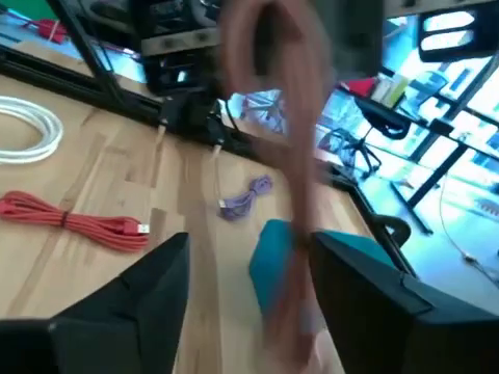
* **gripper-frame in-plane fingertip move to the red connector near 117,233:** Left 12 cm, down 12 cm
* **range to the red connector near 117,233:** 36 cm
